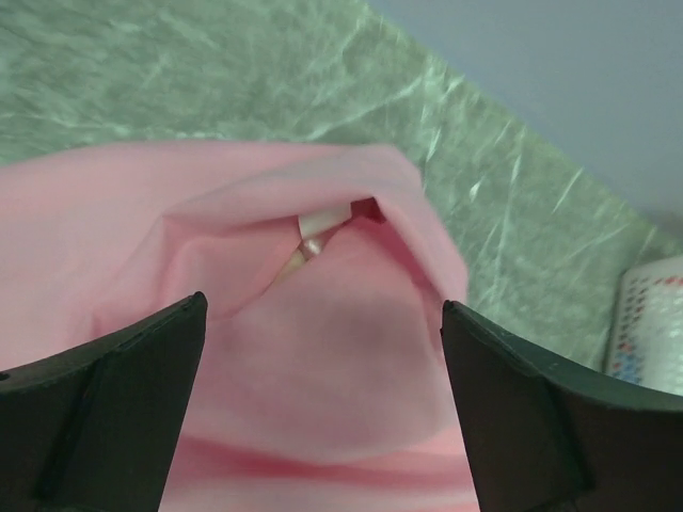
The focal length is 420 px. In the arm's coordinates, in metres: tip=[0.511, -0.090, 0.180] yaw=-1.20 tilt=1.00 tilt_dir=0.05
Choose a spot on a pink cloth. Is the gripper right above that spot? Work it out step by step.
Pink cloth: at (320, 363)
Spot straight below the gripper: (250, 295)
Error right in the image ≈ 0.034 m
Error up in the image ≈ -0.037 m
Image right, in the arm's axes = (cos(yaw), sin(yaw)) = (cos(-1.20), sin(-1.20)) = (0.362, -0.932)
Image up, in the arm's axes = (-sin(yaw), cos(yaw)) = (0.932, 0.362)
Move = error right × image right + error up × image up = 0.034 × (0.362, -0.932) + (-0.037) × (0.932, 0.362) = (-0.022, -0.045) m
Goal = tip + move = (0.511, -0.090) + (-0.022, -0.045) = (0.489, -0.135) m
Length of the move = √((-0.022)² + (-0.045)²) = 0.050 m
Lined up (within 0.02 m)? 0.050 ≥ 0.02, so no
